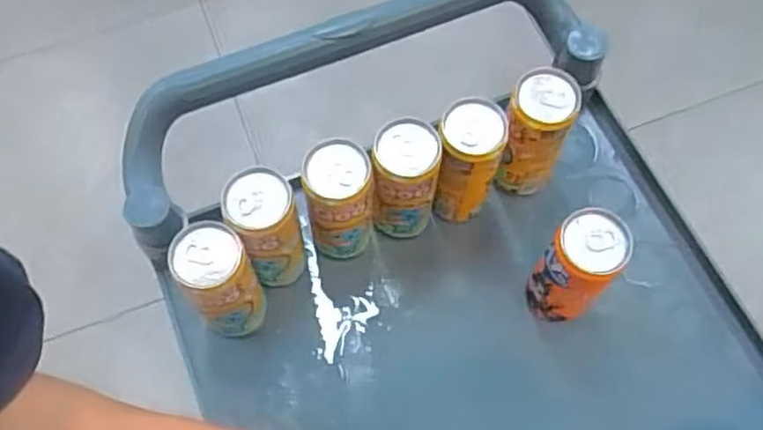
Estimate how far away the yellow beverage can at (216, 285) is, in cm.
59.1
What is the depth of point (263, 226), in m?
0.577
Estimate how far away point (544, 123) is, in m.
0.625
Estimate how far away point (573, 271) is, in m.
0.577
